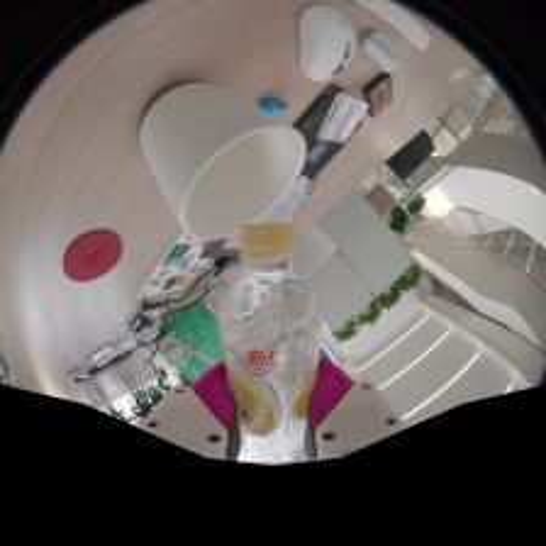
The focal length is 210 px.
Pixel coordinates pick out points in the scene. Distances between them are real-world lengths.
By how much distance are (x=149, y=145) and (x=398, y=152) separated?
143.8 cm

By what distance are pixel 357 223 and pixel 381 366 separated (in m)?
6.895

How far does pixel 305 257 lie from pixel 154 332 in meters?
0.710

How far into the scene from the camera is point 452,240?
4.276m

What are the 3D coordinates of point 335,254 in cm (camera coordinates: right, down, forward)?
(84.0, -23.5, 280.9)

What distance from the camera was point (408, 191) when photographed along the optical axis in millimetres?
2525

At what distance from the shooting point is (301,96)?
19.4 cm

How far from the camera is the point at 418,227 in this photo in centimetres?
584.0

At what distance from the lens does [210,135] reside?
0.262 feet

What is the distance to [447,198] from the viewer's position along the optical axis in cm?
338.7

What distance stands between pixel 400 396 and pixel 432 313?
3378 millimetres

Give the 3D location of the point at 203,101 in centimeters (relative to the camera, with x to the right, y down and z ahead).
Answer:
(-4.0, -9.7, 8.6)

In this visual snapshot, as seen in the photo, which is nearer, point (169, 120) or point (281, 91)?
point (169, 120)

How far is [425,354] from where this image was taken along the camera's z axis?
562.4 centimetres

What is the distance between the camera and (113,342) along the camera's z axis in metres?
0.405

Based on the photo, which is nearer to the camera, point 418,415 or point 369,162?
point 369,162

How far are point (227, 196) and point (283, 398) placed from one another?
13.8cm

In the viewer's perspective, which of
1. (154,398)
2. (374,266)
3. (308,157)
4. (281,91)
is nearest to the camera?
(281,91)

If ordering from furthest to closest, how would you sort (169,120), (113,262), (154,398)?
(154,398) → (113,262) → (169,120)

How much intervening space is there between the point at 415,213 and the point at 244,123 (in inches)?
131.51

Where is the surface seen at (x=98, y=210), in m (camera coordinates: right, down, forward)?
(-0.169, -0.059, 0.146)

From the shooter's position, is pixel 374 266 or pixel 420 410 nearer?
pixel 374 266

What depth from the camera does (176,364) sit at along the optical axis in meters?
0.639
